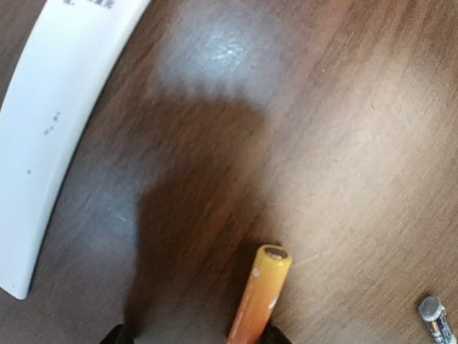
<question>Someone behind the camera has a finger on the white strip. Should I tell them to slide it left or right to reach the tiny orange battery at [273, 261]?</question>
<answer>right</answer>
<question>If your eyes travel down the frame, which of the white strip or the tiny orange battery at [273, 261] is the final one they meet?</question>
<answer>the tiny orange battery</answer>
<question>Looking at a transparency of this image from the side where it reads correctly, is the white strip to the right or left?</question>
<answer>left</answer>
